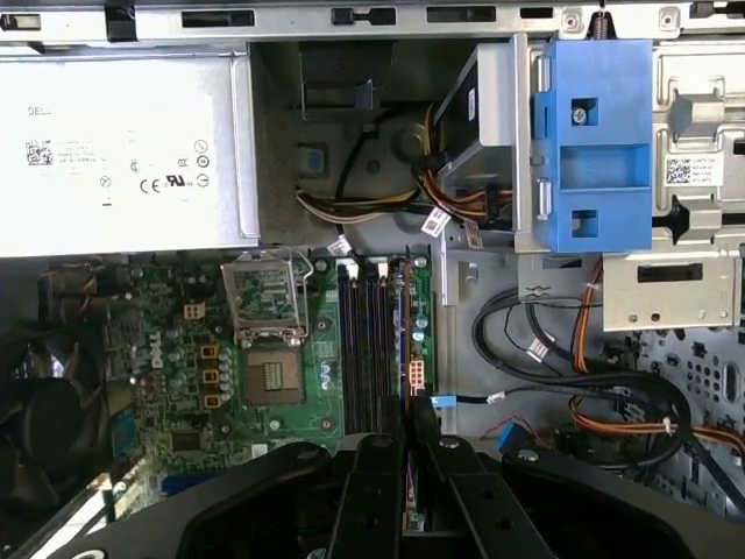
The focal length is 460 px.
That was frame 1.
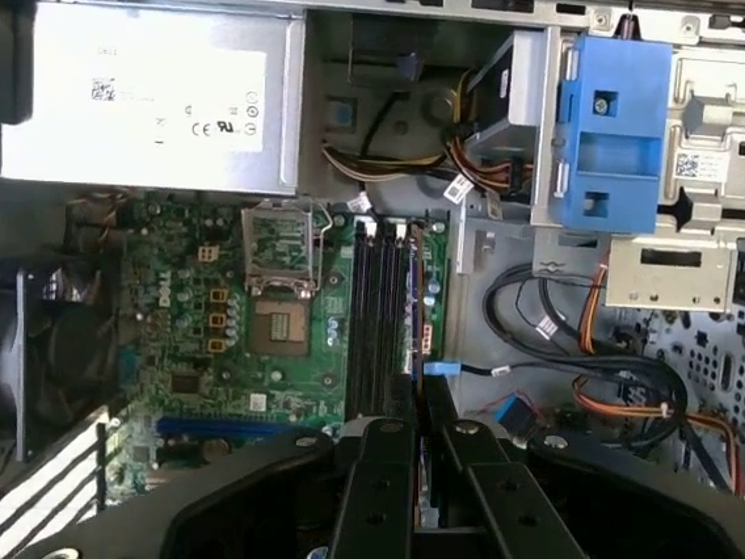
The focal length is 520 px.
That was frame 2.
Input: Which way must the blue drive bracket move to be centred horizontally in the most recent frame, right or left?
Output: left
